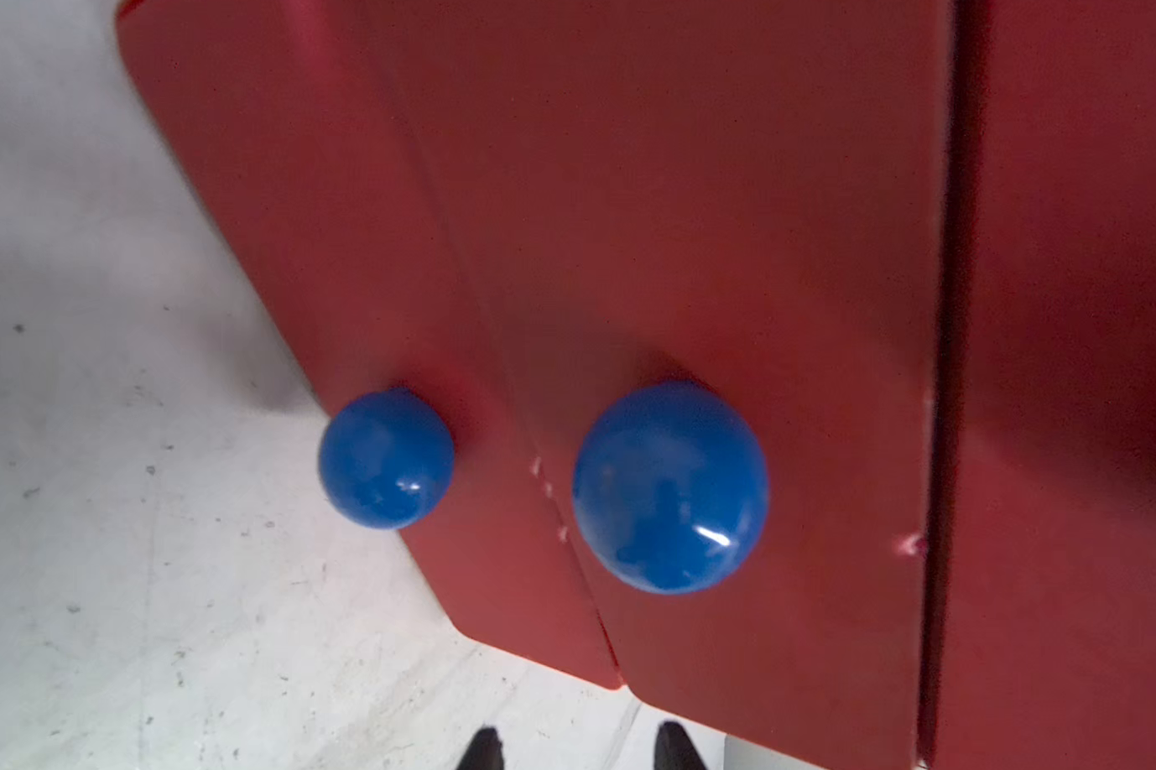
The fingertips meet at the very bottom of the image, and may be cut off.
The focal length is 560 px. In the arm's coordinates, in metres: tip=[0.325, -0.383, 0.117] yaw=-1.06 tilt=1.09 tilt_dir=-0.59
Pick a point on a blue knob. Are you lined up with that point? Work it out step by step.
Blue knob: at (672, 478)
Where the gripper would land if it went straight down: (230, 629)
Gap right in the picture: about -0.002 m
Gap up in the picture: about 0.044 m
Picture right, in the arm's axes = (cos(yaw), sin(yaw)) = (cos(-1.06), sin(-1.06)) = (0.489, -0.872)
Picture up, in the arm's axes = (-sin(yaw), cos(yaw)) = (0.872, 0.489)
Move = gap right * picture right + gap up * picture up = -0.002 * (0.489, -0.872) + 0.044 * (0.872, 0.489) = (0.037, 0.023) m
Target = tip + move = (0.325, -0.383) + (0.037, 0.023) = (0.362, -0.360) m
Length of the move = sqrt(0.037^2 + 0.023^2) = 0.044 m
Lined up (within 0.02 m)? 0.044 >= 0.02, so no
